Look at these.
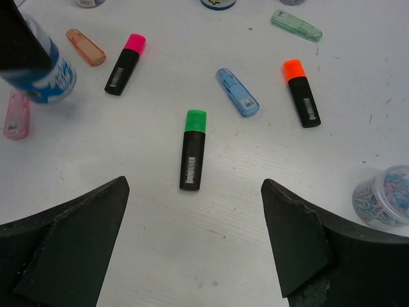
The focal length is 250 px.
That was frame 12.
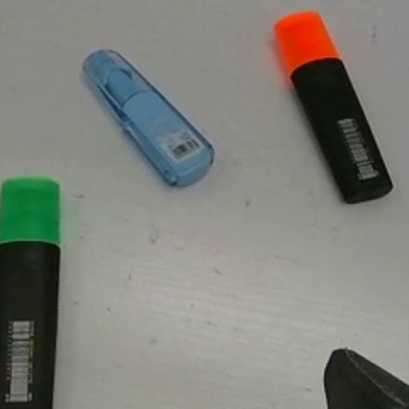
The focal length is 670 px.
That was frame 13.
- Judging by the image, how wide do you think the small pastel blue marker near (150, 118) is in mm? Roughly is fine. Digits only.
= 25
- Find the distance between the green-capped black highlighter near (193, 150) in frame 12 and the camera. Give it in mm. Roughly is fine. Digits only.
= 305
